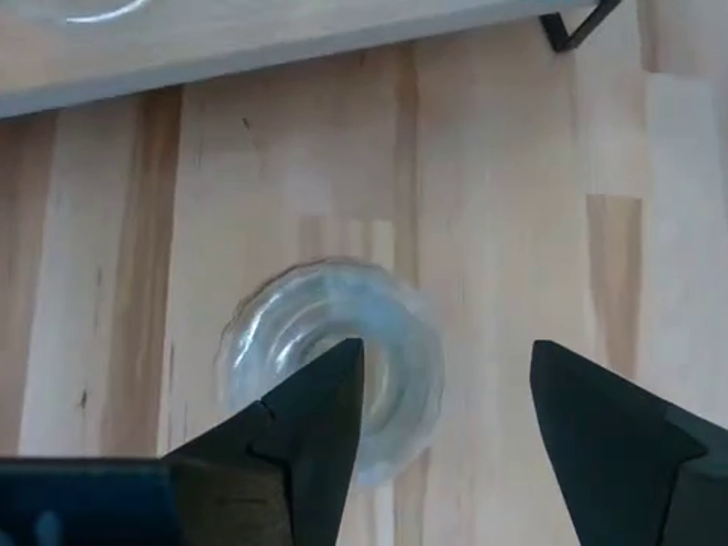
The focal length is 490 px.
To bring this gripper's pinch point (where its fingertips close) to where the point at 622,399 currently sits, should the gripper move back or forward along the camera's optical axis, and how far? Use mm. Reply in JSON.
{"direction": "back", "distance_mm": 35}

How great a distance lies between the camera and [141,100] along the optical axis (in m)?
0.203

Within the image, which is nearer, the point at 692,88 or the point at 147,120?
the point at 147,120

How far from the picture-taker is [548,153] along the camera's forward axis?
0.228 metres

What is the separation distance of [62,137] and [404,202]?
134 mm

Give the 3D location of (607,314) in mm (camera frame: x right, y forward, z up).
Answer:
(114, 220, -20)

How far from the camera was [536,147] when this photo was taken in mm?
227

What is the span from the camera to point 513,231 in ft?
0.719

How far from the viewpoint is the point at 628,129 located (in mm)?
237

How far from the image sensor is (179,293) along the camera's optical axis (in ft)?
0.639

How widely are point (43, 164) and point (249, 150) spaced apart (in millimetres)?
75

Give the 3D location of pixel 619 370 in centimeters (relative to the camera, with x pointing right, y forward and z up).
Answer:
(11.9, 21.7, -4.5)

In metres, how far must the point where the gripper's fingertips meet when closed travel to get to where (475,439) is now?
0.111

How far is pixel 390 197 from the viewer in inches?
8.38

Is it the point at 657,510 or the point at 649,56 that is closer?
the point at 657,510

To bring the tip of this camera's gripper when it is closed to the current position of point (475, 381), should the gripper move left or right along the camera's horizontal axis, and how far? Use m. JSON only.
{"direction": "right", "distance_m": 0.028}

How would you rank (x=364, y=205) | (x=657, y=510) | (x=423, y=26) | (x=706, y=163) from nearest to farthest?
(x=657, y=510)
(x=423, y=26)
(x=364, y=205)
(x=706, y=163)

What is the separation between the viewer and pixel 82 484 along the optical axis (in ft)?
0.120

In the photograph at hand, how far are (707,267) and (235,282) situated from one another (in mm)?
227

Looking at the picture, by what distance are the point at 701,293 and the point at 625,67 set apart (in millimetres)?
122

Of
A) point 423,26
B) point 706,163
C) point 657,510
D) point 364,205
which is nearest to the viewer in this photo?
point 657,510

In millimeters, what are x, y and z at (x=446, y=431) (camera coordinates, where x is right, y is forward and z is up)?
(35, 202, -66)

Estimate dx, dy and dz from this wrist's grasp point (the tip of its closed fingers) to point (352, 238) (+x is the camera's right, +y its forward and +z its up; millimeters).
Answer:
(-25, 100, 34)

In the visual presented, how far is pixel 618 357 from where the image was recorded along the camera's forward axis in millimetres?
218

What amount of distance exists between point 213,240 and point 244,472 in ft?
0.531

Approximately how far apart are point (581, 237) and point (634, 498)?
179 mm

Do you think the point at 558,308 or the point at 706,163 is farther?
the point at 706,163
